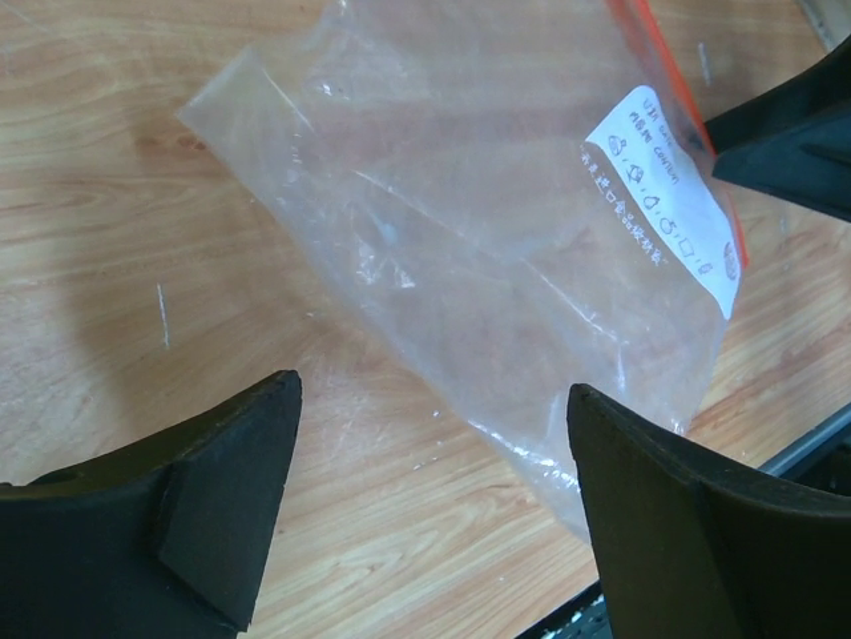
Robot, how far are your fingertips from the bag at (466, 240)? No need to be exact. Distance is 5 inches.
